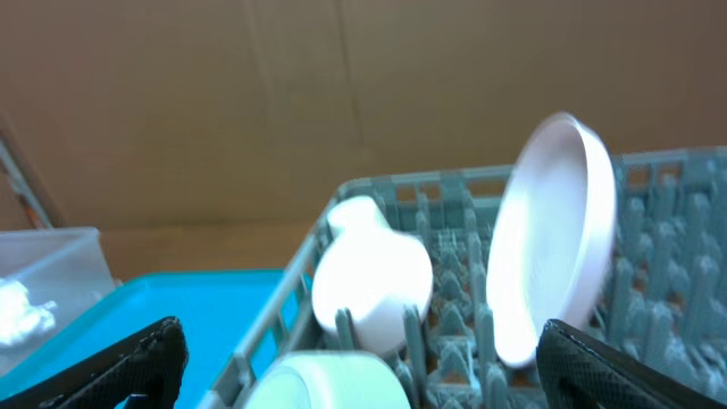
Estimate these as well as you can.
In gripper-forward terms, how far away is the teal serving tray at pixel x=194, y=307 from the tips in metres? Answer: 0.302 m
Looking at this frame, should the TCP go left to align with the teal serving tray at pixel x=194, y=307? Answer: Yes
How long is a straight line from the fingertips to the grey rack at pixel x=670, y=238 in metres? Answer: 0.352 m
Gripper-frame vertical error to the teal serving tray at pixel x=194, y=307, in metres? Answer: 0.248 m down
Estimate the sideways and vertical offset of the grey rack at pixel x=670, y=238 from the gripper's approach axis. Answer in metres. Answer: 0.269 m right / 0.089 m down
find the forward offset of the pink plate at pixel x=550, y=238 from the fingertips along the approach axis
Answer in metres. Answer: 0.175 m
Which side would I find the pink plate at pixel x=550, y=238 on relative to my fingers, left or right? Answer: Right
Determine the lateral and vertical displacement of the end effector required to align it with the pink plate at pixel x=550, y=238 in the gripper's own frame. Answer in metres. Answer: 0.145 m right / 0.071 m down
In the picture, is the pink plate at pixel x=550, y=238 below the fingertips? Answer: No
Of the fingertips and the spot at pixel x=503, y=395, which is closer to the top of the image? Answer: The fingertips
